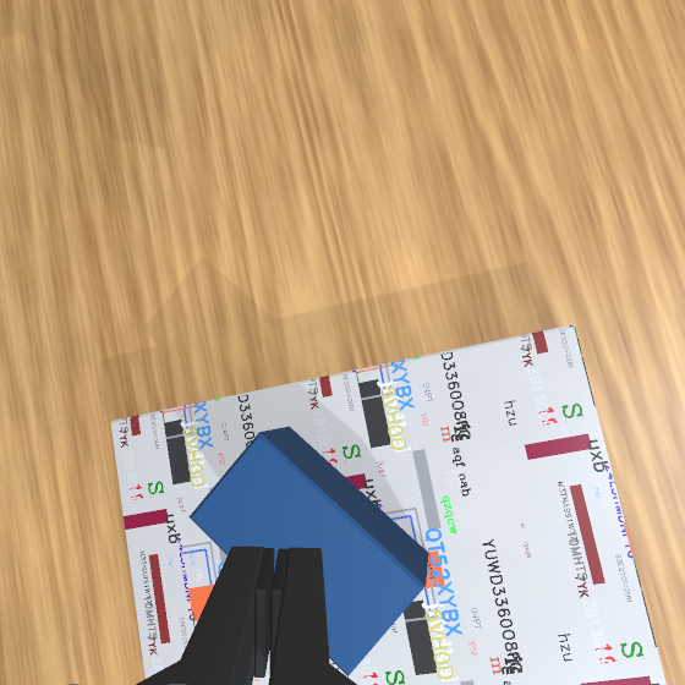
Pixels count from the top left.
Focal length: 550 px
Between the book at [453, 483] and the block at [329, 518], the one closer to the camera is the block.
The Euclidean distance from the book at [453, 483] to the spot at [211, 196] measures 17.7cm.
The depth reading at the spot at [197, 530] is 22.8cm.
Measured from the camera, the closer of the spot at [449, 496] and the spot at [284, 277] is the spot at [449, 496].
